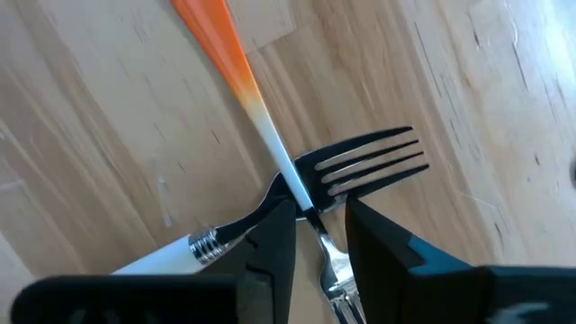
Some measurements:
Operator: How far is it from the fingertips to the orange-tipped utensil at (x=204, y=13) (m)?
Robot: 0.082 m
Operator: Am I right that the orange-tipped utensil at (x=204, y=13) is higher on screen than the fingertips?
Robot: yes
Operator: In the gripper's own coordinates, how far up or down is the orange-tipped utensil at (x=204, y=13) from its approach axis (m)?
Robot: up: 0.069 m
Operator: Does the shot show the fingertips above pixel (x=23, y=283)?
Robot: yes
